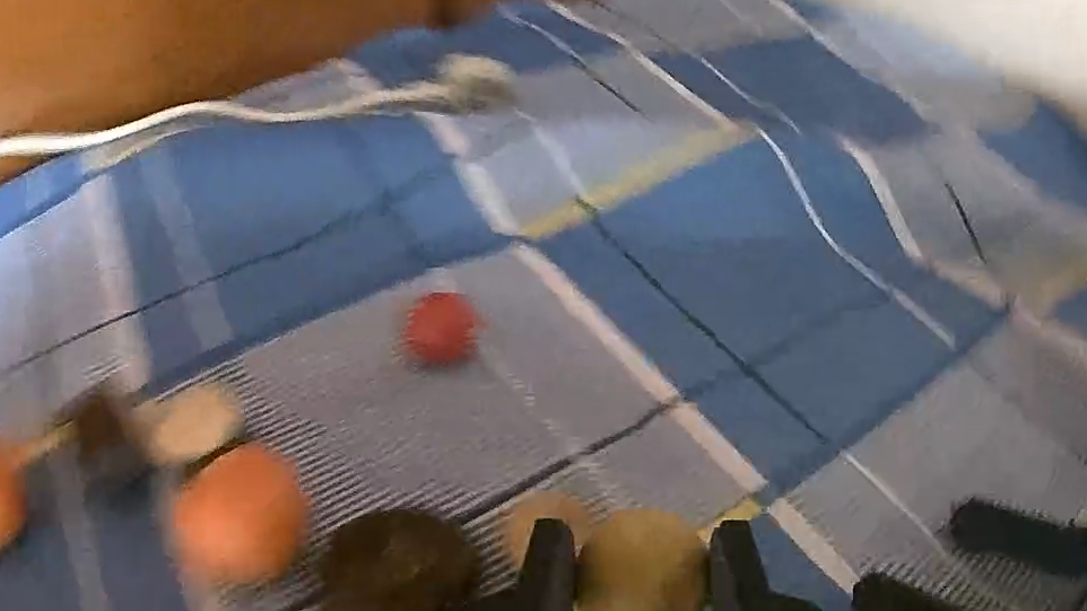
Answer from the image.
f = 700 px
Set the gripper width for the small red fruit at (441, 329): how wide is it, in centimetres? Maybe 2.8 cm.
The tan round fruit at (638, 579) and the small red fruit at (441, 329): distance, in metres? I get 0.153 m.
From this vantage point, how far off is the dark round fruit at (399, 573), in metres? Somewhere near 0.174 m.
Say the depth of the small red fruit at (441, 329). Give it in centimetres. 23.9 cm from the camera.
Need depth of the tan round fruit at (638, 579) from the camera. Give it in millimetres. It's 111 mm away.
